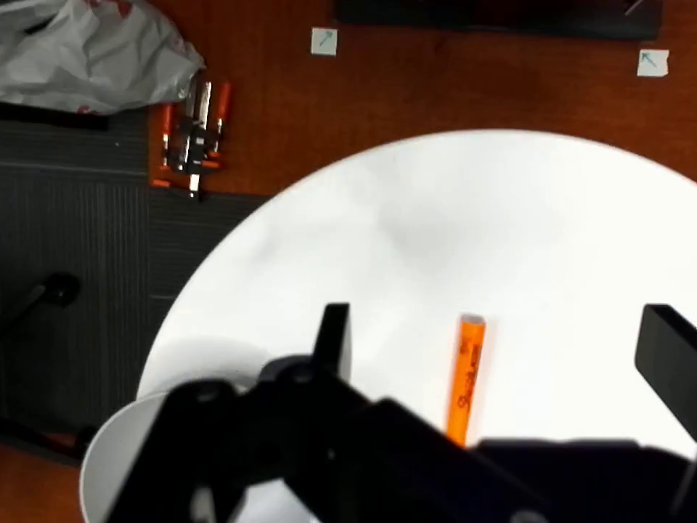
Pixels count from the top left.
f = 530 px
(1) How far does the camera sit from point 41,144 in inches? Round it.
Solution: Roughly 49 in.
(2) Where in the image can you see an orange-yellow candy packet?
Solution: I'd need a view that shows the orange-yellow candy packet, and this one doesn't.
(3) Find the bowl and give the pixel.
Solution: 116,458
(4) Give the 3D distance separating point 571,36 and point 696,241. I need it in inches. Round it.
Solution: 33 in or so.
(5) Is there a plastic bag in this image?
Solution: yes
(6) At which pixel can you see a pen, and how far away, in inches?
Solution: 467,378, 16 in
